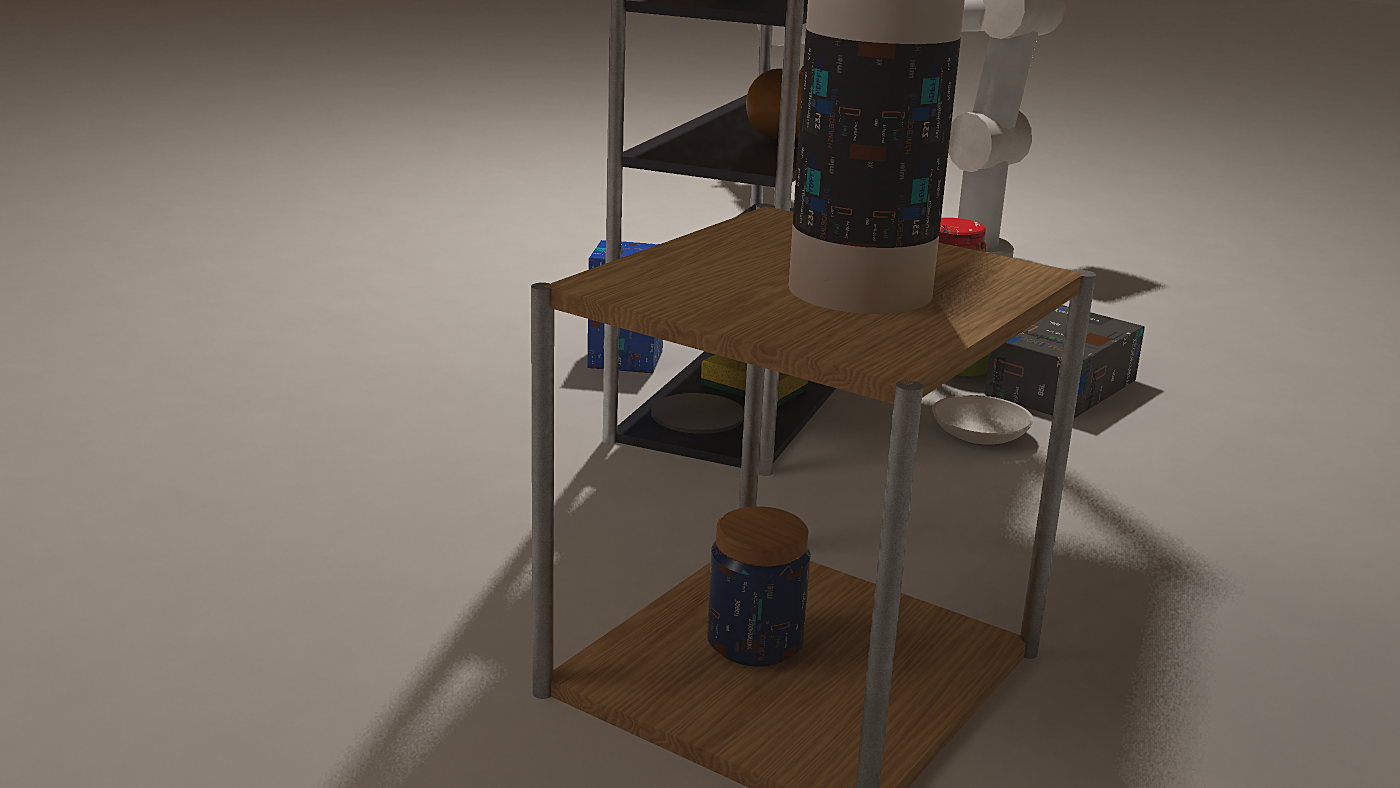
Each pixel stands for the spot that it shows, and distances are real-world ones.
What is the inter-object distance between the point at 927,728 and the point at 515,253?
3.698ft

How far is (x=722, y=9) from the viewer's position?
1.162 meters

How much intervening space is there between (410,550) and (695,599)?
24.3 cm

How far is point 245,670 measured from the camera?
38.22 inches

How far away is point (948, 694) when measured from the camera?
0.957 m

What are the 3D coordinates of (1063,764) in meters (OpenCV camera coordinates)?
(0.233, 0.238, 0.911)

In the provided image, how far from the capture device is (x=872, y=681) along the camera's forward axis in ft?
2.585

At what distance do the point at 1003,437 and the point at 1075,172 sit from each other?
126.3 cm

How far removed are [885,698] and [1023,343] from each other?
2.430 ft

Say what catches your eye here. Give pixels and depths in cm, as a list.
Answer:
- jar [758,586]: 94.8 cm
- coaster [697,413]: 138.3 cm

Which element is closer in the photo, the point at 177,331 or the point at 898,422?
the point at 898,422

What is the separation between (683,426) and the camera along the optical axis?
135.3 cm

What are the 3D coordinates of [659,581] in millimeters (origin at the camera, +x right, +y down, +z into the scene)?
(-32, 146, 1106)

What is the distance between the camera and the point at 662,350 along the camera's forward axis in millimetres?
1573

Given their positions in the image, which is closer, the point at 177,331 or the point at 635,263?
the point at 635,263

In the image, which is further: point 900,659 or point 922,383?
point 900,659

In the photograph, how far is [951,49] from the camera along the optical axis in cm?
78.8

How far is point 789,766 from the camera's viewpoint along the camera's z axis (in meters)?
0.877
